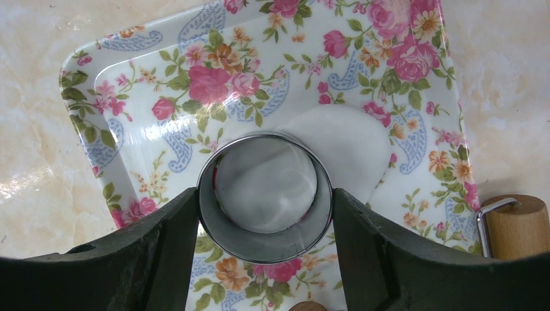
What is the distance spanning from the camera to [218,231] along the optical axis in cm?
16.1

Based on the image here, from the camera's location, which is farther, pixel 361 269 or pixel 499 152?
pixel 499 152

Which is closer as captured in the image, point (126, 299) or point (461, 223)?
point (126, 299)

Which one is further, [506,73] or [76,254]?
[506,73]

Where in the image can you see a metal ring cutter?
[259,243]

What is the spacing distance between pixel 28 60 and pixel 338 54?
0.603 ft

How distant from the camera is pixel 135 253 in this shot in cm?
7.6

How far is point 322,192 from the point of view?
6.80 inches

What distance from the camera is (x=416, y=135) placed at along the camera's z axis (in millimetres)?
177

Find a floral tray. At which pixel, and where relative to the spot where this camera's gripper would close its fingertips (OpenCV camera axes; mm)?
[130, 103], offset (-83, -53, 18)

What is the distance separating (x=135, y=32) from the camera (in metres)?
0.148

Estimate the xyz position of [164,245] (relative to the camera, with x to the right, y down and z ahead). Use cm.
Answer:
(-3.8, 3.0, 9.5)

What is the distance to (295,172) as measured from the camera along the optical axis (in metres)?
0.174

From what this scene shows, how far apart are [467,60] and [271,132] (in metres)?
0.131

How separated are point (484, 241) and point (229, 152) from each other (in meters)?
0.168

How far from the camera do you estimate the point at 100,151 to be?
0.163m

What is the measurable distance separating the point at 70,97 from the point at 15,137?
0.054m

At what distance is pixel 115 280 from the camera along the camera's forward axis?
0.216 ft

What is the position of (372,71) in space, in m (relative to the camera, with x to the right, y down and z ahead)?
(0.059, -0.052, 0.170)

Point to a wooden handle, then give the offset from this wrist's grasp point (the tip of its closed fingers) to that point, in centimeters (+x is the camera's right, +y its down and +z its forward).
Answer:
[515,223], offset (14.6, 1.9, 1.5)
